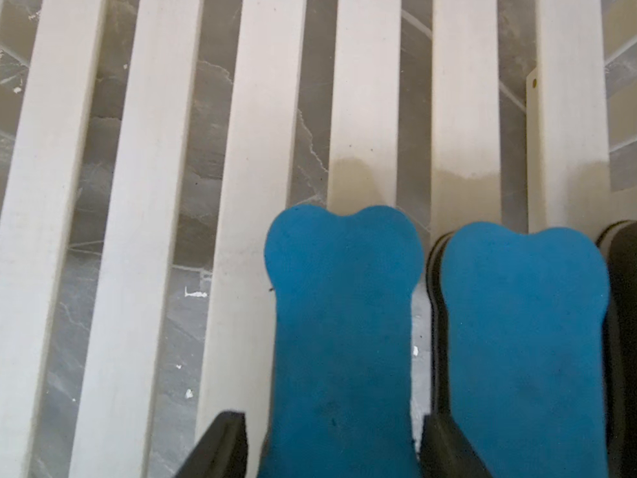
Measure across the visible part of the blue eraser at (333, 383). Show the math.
Actual size ~ 3.0 cm
Opposite edges: (272, 383), (410, 383)
Apparent size = 410 - 272 = 138 px
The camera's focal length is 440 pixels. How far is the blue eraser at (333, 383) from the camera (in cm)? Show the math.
Depth = focal length * actual size / apparent size = 440 * 3.0 / 138 = 9.6 cm
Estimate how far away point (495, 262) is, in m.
0.105
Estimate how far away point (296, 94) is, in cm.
13.3
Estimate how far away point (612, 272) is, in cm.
11.0
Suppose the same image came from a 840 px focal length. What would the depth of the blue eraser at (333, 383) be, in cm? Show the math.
Depth = focal length * actual size / apparent size = 840 * 3.0 / 138 = 18.3 cm
